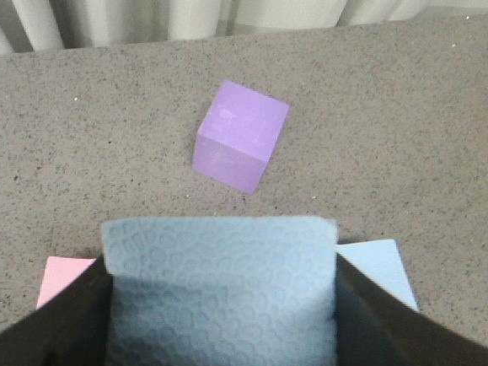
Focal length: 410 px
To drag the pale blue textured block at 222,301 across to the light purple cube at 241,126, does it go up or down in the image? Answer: up
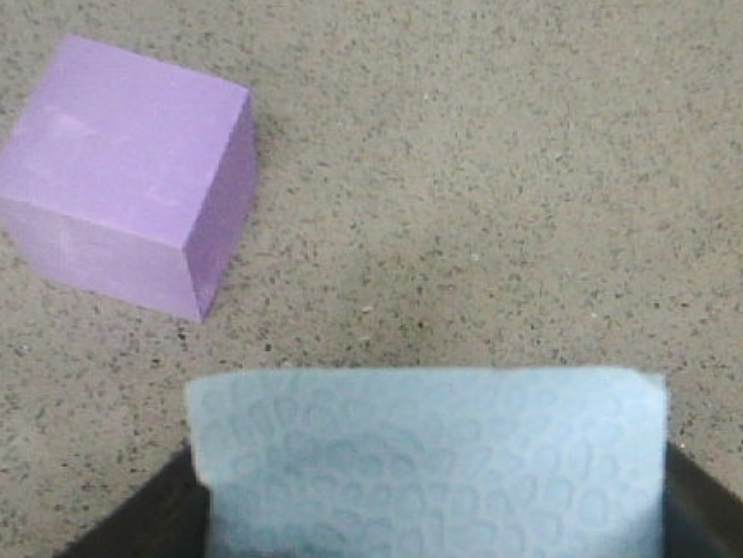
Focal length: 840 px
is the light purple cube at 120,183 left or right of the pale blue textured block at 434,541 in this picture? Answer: left
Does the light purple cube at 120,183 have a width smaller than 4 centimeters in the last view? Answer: no
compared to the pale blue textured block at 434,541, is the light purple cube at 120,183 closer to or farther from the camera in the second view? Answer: farther
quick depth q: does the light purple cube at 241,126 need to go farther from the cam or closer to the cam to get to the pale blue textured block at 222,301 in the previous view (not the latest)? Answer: closer
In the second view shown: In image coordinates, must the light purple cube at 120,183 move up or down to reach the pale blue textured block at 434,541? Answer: down
